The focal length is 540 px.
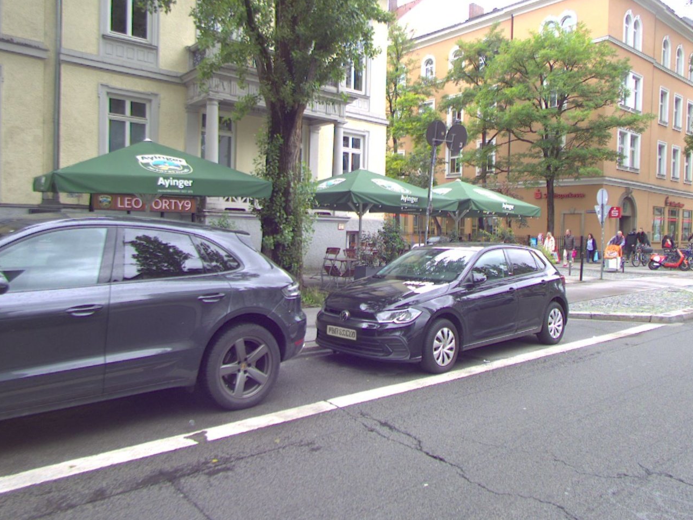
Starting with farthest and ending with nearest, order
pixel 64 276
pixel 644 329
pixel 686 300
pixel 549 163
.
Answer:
1. pixel 549 163
2. pixel 686 300
3. pixel 644 329
4. pixel 64 276

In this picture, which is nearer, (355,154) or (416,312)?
(416,312)

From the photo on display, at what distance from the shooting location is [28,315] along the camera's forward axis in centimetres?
358

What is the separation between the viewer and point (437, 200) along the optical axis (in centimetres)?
1280

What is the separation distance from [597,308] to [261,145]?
7.34 metres

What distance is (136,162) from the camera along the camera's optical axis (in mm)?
8953

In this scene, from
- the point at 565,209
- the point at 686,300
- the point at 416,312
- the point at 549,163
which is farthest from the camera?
the point at 565,209

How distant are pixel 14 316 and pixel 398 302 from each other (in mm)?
3634

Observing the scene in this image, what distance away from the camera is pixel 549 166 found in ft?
104

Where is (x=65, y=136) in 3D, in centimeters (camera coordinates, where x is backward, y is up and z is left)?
(-1393, 309, 733)

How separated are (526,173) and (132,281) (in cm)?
3598

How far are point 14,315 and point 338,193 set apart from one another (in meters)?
8.39

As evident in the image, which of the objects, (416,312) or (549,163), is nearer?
(416,312)

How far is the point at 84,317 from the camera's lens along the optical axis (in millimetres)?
3827

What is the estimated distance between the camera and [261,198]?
34.4 ft

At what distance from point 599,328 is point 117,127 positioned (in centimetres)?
1309

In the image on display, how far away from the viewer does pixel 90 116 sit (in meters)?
14.3

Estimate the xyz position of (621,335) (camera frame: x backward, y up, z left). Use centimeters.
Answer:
(-833, -113, -427)

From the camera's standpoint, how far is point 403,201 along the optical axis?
1216cm

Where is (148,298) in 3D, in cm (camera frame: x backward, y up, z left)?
(-410, -28, 150)

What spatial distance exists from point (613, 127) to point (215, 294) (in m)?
34.3

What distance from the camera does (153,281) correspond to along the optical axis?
4.19 meters

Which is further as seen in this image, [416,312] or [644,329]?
[644,329]
